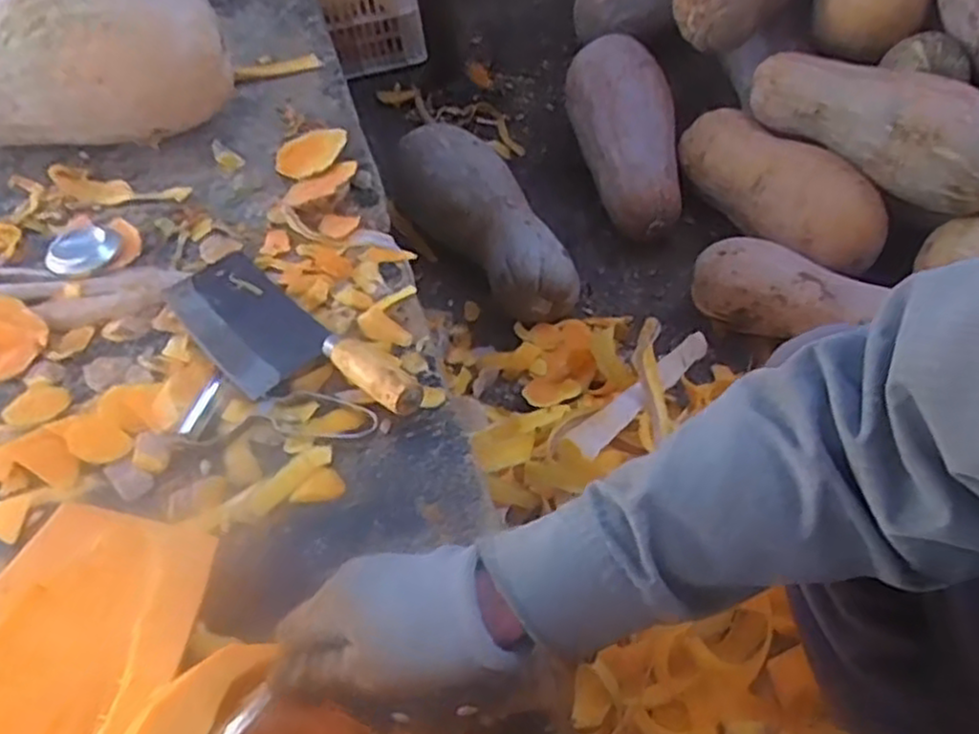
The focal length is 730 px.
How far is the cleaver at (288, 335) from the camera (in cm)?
60.5
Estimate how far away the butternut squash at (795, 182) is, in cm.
107.5
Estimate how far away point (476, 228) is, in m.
0.98
